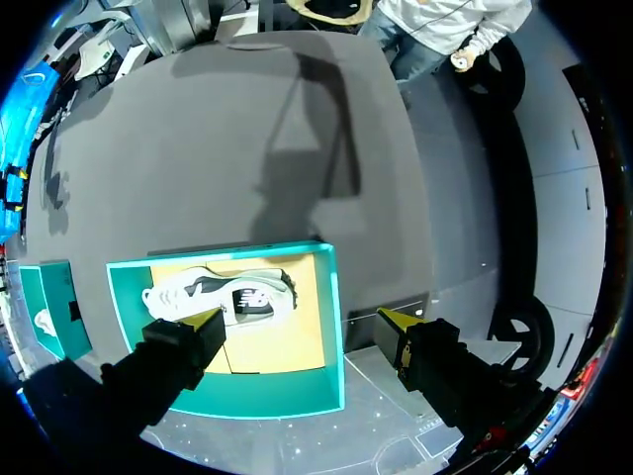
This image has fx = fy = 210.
Need depth of the spot at x=149, y=163 from the camera. 356 millimetres
I want to know how far the spot at x=254, y=385 is from the camera. 344 millimetres
How much farther from the camera is the spot at x=193, y=101 than the spot at x=227, y=320? 80 millimetres
Checking: how far is the spot at x=227, y=320 from the spot at x=321, y=374? 245 millimetres
The spot at x=131, y=235 is less than 800 millimetres from camera, true? Answer yes or no. yes
